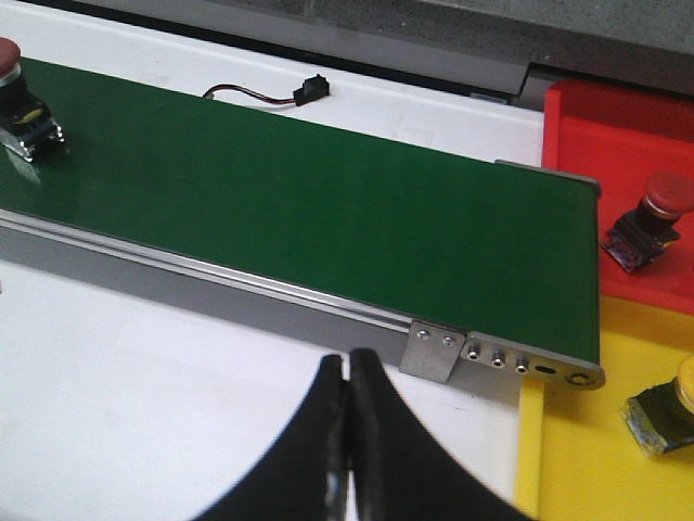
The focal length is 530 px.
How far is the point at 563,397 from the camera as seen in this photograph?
36.3 cm

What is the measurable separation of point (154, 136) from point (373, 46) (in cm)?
26.5

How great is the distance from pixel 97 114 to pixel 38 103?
2.06 inches

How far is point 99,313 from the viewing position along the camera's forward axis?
39.4 cm

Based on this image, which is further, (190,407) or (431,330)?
(190,407)

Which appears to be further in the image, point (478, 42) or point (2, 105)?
point (478, 42)

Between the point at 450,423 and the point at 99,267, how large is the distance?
0.950ft

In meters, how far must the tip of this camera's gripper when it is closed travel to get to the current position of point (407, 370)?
0.260

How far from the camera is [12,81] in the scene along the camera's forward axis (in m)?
0.346

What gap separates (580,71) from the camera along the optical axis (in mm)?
493

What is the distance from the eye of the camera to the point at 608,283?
38.6 centimetres

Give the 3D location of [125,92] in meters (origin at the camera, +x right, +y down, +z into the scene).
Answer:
(-0.183, -0.127, 0.434)

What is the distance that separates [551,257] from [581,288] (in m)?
0.027

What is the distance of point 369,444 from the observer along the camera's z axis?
7.9 cm

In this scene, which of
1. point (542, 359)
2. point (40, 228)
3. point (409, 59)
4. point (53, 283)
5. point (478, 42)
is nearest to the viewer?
point (542, 359)

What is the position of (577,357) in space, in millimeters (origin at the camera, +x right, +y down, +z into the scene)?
(130, 62, 307)

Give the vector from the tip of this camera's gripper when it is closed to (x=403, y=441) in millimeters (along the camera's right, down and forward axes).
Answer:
(7, -4, -39)

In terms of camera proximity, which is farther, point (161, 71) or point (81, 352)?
point (161, 71)

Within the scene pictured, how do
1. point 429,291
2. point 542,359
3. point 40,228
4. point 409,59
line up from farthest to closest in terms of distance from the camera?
point 409,59 → point 40,228 → point 429,291 → point 542,359

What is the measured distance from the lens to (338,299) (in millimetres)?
329

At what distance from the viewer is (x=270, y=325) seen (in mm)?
396

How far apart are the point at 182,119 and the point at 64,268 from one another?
0.147 meters

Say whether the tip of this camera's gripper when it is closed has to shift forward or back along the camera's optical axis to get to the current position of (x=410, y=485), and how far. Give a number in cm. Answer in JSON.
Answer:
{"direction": "back", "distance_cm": 5.0}

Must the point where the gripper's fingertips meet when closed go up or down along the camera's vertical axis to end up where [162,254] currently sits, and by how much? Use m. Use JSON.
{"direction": "up", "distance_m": 0.028}

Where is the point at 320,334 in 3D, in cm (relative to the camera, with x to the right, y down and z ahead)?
(-2.2, 6.3, 39.2)

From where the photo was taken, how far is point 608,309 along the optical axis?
385mm

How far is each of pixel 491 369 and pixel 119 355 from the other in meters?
0.262
